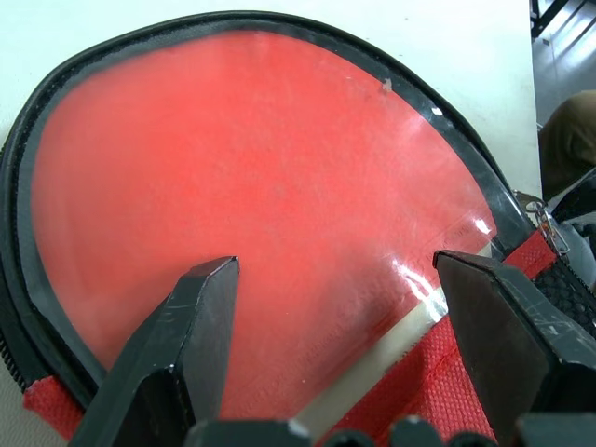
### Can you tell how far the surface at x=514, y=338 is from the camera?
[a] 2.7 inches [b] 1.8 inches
[a]

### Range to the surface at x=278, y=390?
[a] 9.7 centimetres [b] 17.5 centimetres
[a]

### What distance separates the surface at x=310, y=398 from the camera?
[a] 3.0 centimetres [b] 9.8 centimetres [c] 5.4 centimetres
[b]

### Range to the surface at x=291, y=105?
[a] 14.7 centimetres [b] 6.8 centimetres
[a]

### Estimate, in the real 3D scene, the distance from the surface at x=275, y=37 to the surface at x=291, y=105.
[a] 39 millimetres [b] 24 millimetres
[a]

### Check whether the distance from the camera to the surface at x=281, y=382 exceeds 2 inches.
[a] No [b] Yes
[b]

